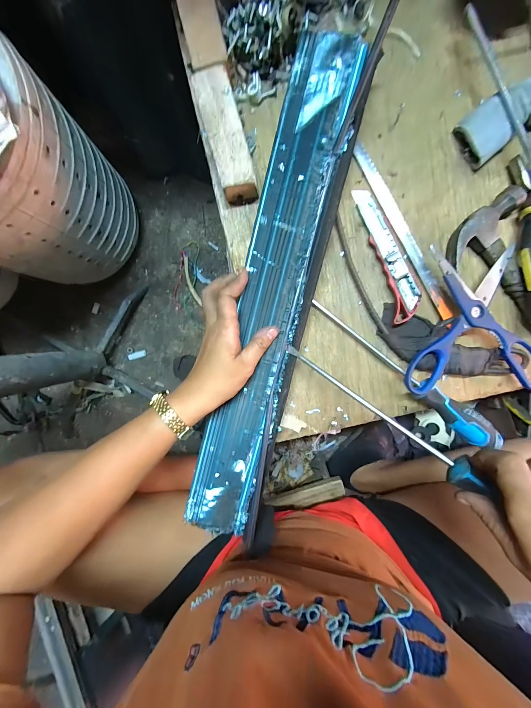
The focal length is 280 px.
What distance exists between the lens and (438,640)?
187 mm

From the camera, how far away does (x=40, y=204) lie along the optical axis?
0.375m

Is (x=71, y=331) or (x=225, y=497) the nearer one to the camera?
(x=225, y=497)

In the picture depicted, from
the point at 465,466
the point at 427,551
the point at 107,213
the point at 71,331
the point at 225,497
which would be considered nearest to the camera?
the point at 465,466

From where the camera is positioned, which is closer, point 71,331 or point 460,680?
point 460,680

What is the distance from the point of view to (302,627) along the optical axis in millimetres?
180

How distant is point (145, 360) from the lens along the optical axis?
699 millimetres

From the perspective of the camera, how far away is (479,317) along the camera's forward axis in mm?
315

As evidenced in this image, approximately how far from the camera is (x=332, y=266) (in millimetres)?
344

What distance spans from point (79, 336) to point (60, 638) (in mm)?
635

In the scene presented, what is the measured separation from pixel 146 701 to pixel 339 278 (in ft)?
1.234

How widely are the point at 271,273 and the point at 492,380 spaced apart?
303 mm

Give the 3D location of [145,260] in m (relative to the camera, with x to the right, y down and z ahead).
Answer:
(-0.286, -0.222, 0.679)

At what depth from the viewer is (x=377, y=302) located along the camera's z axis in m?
0.345

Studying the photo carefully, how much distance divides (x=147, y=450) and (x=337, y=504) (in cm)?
34.8

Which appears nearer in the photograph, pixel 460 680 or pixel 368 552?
pixel 460 680

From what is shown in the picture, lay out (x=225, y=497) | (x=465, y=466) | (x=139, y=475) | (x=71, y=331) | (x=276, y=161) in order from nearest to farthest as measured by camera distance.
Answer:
(x=465, y=466), (x=139, y=475), (x=276, y=161), (x=225, y=497), (x=71, y=331)

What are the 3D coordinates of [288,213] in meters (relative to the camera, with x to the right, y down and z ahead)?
(0.026, -0.154, 0.311)

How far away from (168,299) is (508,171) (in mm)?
638

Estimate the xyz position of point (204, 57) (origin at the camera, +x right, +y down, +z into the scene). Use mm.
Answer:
(-62, -305, 293)

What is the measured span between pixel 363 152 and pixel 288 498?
560 mm

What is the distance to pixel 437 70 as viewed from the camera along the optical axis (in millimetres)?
322

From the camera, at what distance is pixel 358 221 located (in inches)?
13.35
